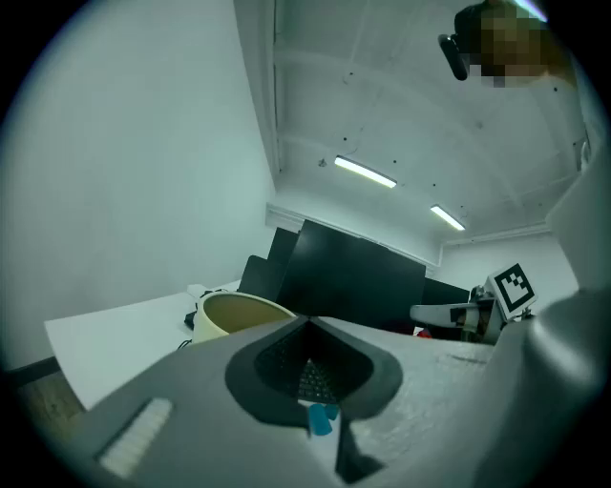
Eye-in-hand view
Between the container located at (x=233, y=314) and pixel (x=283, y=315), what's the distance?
About 104 millimetres.
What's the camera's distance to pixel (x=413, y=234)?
It's roughly 3332 millimetres from the lens.
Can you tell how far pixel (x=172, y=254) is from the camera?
Pixel (x=172, y=254) sits about 945 millimetres away.
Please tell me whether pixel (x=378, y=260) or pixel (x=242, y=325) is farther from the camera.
Pixel (x=378, y=260) is further.
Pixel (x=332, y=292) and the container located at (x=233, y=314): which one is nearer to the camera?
It's the container located at (x=233, y=314).
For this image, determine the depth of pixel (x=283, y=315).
Roughly 278 millimetres.
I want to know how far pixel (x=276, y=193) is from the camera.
Around 3322 millimetres.
